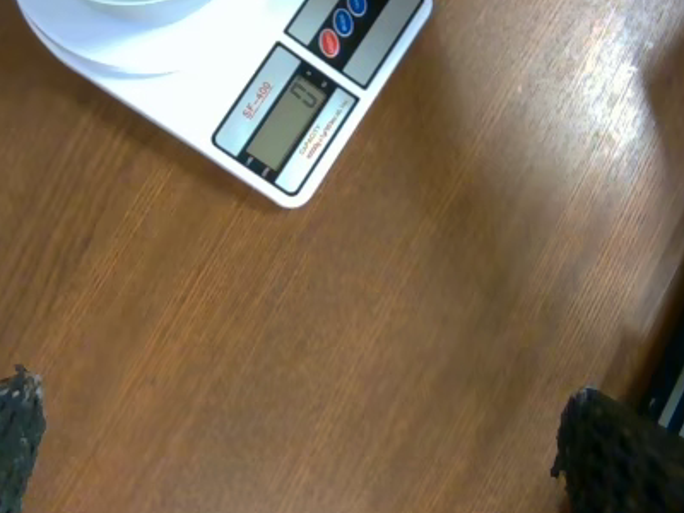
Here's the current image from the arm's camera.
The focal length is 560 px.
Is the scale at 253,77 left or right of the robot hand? left
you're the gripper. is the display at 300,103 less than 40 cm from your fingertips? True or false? true
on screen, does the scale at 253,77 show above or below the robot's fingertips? above
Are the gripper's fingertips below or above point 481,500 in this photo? above
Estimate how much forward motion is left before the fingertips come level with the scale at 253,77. 23.5 cm
